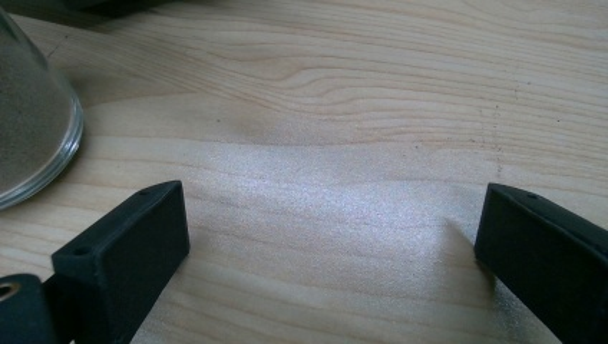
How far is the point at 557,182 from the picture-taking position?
0.076m

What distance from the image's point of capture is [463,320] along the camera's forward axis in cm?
6.2

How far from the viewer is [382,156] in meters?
0.079

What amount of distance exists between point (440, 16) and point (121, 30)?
4.18 inches

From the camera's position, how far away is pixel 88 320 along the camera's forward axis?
0.132 feet

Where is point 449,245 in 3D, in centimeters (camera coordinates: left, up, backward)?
(-3.2, -1.6, -6.9)

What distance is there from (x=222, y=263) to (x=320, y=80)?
0.185 feet

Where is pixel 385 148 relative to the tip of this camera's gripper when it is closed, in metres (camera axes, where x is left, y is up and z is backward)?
(-0.012, 0.013, 0.032)

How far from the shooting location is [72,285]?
0.127 feet

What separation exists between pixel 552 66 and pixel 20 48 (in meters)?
0.137

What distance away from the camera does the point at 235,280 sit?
0.065 meters

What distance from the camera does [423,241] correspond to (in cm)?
6.9

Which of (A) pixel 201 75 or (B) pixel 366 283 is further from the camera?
(A) pixel 201 75

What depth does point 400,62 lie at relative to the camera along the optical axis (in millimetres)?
95

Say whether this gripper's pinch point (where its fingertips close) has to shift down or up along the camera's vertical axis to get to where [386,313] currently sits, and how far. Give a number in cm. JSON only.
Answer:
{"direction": "down", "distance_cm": 2.2}

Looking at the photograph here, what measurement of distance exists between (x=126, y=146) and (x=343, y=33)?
0.073m

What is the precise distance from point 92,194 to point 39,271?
0.061 ft

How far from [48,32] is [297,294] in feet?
0.369

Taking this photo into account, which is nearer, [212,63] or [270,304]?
[270,304]

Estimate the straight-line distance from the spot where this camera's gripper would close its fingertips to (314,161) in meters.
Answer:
0.036

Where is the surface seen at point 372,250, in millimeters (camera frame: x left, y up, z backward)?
(-15, -17, -68)

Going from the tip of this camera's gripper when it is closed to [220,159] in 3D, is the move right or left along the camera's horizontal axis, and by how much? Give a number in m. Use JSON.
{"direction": "left", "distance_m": 0.030}

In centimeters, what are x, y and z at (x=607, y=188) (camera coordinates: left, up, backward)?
(-7.4, -0.4, -7.6)

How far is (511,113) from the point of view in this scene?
0.086 metres
